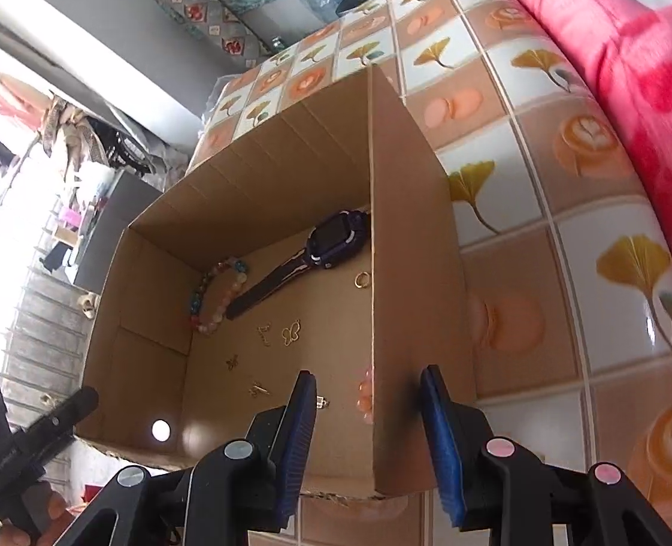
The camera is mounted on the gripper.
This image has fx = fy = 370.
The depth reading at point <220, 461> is 7 cm.
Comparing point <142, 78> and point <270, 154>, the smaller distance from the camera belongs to point <270, 154>.
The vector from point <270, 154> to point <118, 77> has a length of 174 cm.
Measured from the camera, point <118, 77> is 138 cm away.
